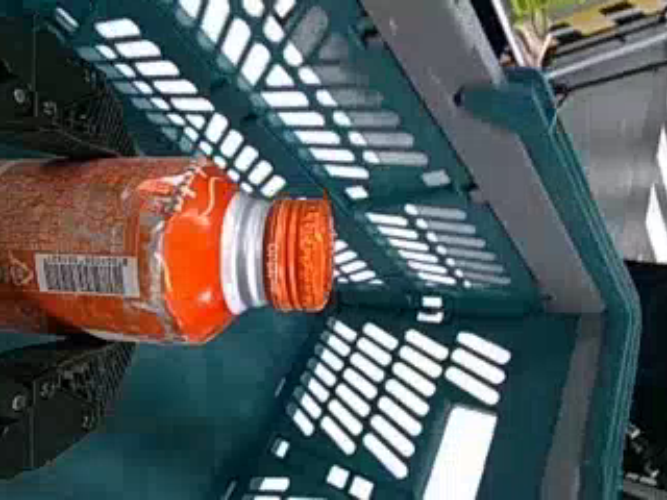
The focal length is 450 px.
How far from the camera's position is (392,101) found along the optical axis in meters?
0.20

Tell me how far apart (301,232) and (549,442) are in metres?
0.19

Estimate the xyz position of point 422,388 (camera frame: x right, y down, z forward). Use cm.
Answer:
(5.9, 9.4, 31.1)

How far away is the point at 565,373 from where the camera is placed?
257mm

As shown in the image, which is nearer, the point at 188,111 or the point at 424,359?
the point at 188,111

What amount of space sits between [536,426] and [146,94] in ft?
0.97

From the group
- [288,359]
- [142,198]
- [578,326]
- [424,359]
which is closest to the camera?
[142,198]

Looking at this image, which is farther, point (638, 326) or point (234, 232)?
point (638, 326)

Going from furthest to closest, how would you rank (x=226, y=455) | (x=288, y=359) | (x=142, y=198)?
(x=288, y=359), (x=226, y=455), (x=142, y=198)

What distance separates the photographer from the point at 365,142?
0.758 feet

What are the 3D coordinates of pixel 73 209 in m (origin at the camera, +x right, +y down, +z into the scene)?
(-0.082, -0.013, 0.136)

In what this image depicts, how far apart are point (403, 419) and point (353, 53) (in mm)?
230

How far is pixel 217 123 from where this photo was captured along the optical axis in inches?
10.55

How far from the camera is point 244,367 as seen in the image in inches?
14.74

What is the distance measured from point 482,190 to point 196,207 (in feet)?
0.47

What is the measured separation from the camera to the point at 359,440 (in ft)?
1.03

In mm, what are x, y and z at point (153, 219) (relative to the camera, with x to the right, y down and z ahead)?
(-53, -9, 129)

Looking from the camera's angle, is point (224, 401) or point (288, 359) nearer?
point (224, 401)

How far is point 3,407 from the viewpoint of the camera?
10.7cm

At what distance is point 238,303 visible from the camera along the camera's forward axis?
0.14 m

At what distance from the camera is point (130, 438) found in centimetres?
30.4

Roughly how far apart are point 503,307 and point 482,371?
0.148 ft

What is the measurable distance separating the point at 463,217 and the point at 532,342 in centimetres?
9.5
